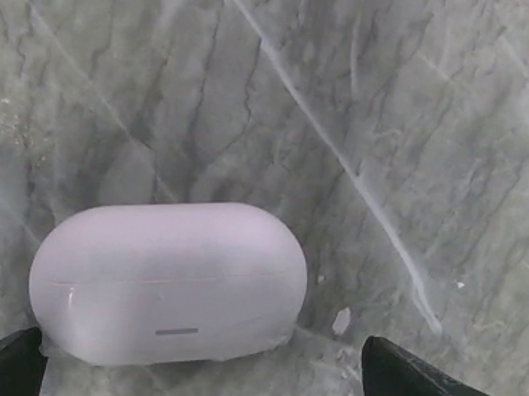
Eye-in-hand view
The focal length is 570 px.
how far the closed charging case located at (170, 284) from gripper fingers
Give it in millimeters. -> Around 26 millimeters, I'd say.
